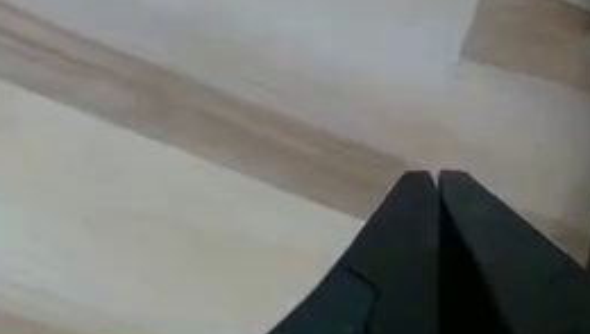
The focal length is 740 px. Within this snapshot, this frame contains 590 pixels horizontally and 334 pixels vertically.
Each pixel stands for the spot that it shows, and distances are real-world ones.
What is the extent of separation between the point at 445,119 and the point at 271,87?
53mm

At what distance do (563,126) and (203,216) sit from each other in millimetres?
113

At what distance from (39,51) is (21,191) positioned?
0.038 m

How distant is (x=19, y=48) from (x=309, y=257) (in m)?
0.099

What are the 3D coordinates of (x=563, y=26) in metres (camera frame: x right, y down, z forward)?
(0.086, -0.045, 0.226)

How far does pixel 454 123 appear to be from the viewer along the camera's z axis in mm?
221

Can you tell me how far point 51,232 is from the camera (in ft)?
0.675

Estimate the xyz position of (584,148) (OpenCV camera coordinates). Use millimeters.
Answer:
(91, -6, 226)

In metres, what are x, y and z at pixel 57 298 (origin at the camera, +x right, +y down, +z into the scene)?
(-0.062, 0.034, 0.206)

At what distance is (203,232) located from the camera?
0.691 ft

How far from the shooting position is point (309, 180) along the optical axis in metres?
0.215

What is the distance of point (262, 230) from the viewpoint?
213 mm

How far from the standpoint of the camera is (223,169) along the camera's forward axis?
21.2cm

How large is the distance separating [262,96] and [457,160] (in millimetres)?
61

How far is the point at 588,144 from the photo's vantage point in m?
0.226

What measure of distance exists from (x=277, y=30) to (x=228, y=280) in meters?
0.072

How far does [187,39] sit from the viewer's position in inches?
8.34

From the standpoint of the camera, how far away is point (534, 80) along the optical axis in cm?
22.5
